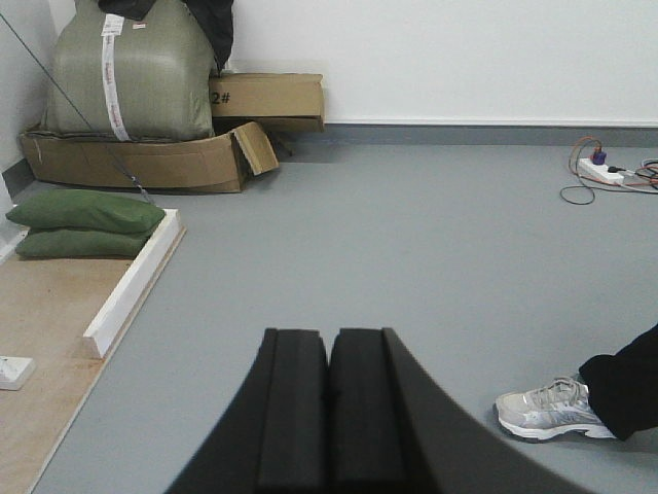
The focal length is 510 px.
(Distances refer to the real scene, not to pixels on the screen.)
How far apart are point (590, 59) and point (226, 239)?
1766mm

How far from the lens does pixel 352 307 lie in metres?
1.512

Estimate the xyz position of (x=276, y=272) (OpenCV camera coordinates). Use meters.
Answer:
(-0.169, 0.136, 1.666)

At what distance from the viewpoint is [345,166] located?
92.84 inches

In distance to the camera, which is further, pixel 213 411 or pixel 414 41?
pixel 414 41

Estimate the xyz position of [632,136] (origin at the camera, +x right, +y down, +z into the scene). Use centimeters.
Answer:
(144.1, -44.5, 243.4)

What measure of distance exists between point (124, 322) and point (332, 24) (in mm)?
1550

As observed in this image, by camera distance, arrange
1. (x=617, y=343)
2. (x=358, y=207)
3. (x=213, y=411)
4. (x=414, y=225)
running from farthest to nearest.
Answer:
(x=358, y=207) → (x=414, y=225) → (x=617, y=343) → (x=213, y=411)

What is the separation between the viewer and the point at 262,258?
1729 millimetres

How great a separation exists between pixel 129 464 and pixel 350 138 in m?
1.829

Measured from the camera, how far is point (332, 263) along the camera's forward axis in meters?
1.700

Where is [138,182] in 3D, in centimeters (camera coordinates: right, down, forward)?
(-70.2, -17.7, 190.4)

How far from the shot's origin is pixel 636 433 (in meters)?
1.137

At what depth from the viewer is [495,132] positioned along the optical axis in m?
2.481

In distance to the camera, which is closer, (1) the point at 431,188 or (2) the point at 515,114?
(1) the point at 431,188

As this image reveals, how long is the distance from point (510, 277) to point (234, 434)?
1651 millimetres

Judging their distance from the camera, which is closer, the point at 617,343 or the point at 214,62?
the point at 617,343

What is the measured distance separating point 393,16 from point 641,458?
185.8cm

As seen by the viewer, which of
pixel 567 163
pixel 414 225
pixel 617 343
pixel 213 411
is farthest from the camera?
pixel 567 163

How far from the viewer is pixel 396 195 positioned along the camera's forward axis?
2.107 m

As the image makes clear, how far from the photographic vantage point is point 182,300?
5.085 feet

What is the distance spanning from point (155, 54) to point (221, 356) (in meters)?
1.206

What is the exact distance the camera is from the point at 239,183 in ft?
6.999
